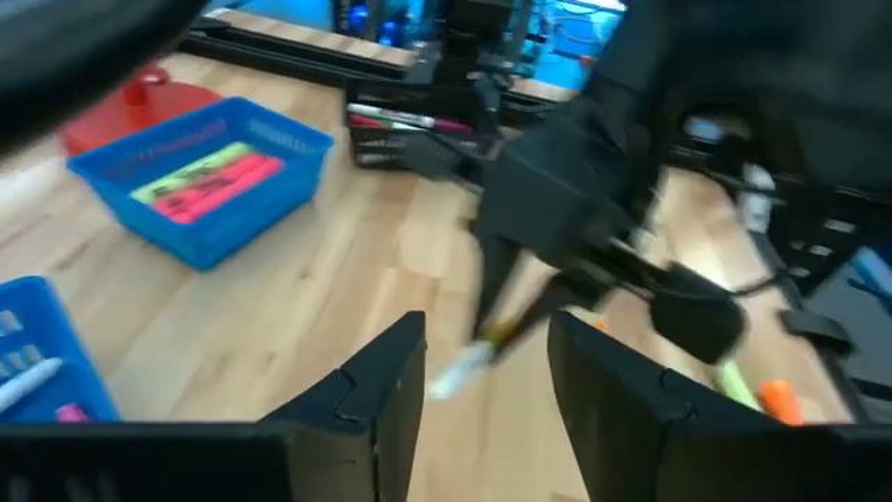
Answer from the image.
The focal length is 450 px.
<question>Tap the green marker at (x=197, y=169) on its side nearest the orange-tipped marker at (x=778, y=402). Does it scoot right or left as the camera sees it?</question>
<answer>left</answer>
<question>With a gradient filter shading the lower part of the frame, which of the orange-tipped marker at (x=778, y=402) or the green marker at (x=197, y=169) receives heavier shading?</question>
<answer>the orange-tipped marker</answer>
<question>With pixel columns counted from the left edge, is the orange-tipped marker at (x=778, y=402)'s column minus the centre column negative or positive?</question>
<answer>positive</answer>
